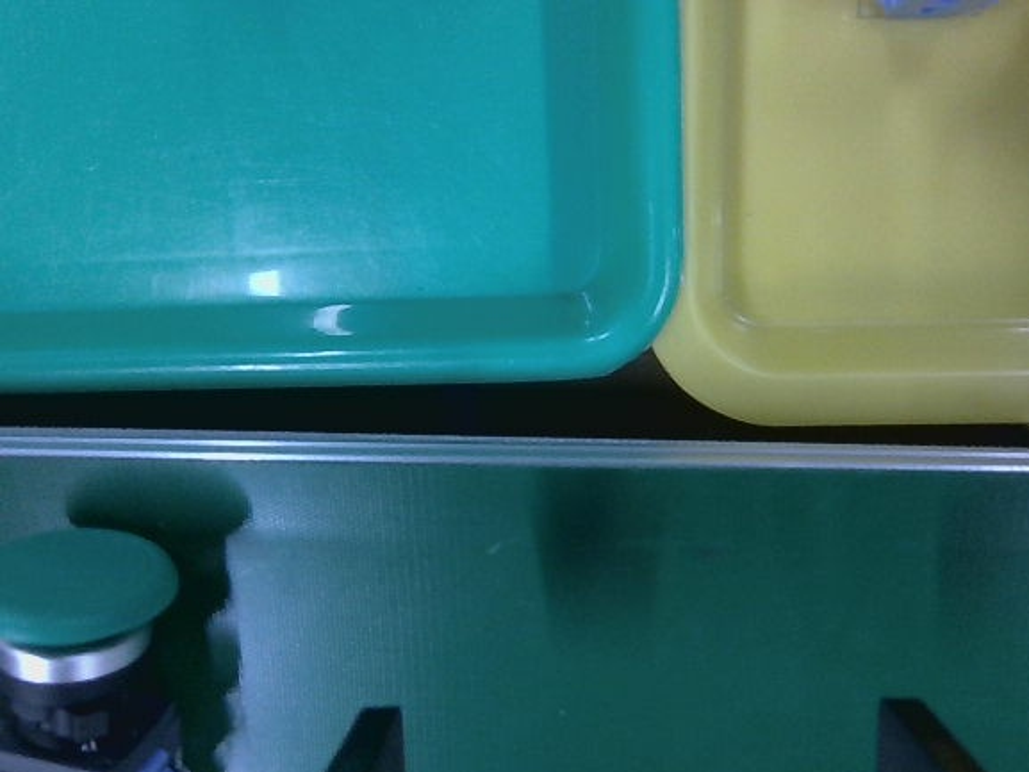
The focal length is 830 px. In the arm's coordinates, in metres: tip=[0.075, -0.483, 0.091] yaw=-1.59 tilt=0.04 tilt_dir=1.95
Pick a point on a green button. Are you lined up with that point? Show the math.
Green button: at (77, 587)
Spot straight below the gripper: (631, 675)
Error right in the image ≈ -0.118 m
Error up in the image ≈ 0.024 m
Image right, in the arm's axes = (cos(yaw), sin(yaw)) = (cos(-1.59), sin(-1.59)) = (-0.019, -1.000)
Image up, in the arm's axes = (-sin(yaw), cos(yaw)) = (1.000, -0.019)
Move = error right · image right + error up · image up = -0.118 · (-0.019, -1.000) + 0.024 · (1.000, -0.019) = (0.026, 0.118) m
Goal = tip + move = (0.075, -0.483) + (0.026, 0.118) = (0.101, -0.365) m
Length of the move = √(0.026² + 0.118²) = 0.121 m
Lined up (within 0.02 m)? 0.121 ≥ 0.02, so no
